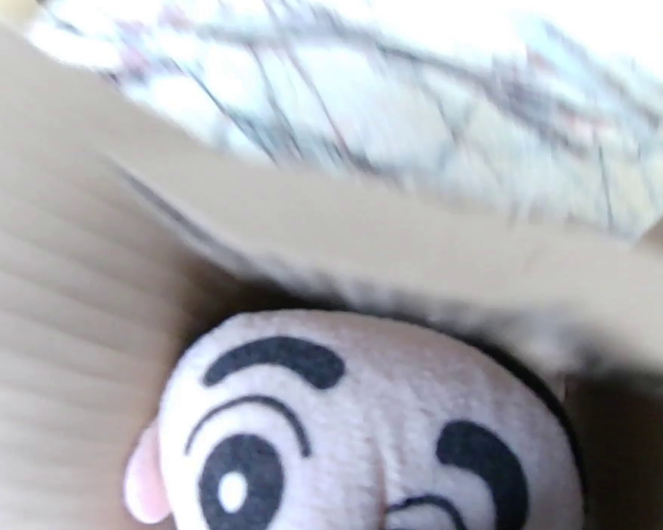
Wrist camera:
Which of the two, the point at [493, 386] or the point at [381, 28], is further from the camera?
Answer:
point at [381, 28]
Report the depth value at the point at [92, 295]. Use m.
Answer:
0.09
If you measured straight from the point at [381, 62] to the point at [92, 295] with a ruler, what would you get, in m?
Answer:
0.29
